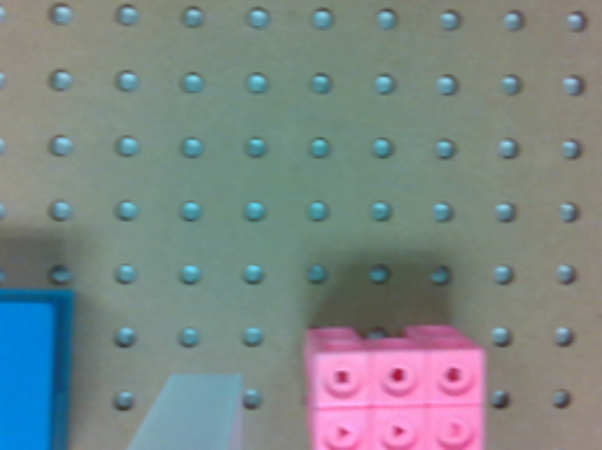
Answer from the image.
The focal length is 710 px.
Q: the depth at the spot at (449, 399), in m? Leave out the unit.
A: 0.255
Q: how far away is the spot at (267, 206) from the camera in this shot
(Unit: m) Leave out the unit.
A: 0.285
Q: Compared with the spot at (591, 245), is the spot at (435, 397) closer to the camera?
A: yes
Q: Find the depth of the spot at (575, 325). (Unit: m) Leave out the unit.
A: 0.298
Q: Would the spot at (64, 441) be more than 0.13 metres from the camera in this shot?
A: yes
